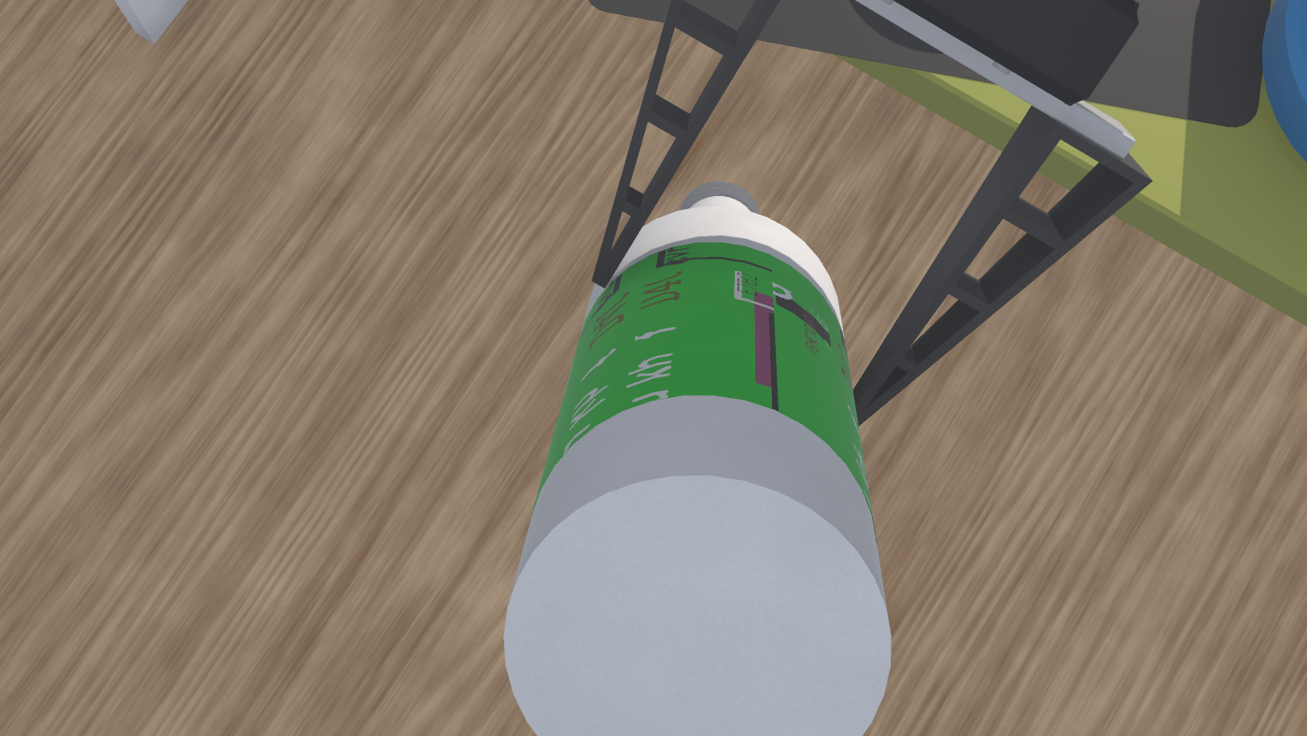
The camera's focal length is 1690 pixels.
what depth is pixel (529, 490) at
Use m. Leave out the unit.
1.34
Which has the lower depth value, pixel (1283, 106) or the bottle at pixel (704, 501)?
bottle at pixel (704, 501)
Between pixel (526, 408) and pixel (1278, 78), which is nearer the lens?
pixel (1278, 78)
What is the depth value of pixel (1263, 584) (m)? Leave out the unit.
1.32
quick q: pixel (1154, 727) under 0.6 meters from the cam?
no
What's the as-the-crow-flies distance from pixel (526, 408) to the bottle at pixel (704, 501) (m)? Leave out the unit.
1.05
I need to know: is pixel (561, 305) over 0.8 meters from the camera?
yes
